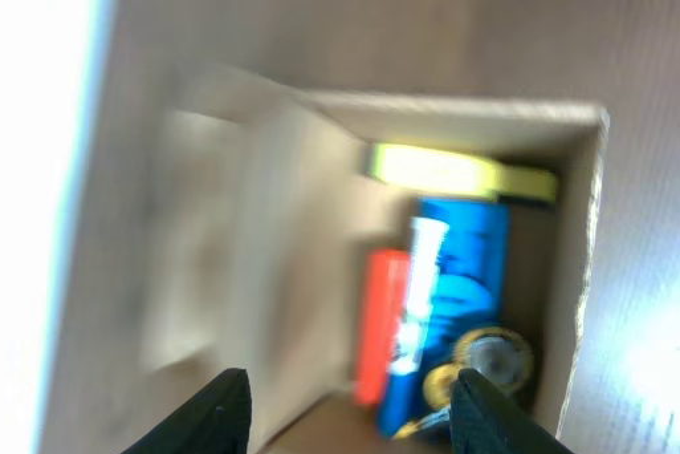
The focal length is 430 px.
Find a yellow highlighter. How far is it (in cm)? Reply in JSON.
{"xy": [436, 171], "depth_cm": 27.9}
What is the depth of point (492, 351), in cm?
24.0
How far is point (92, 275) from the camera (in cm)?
40.2
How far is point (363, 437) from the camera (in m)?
0.252
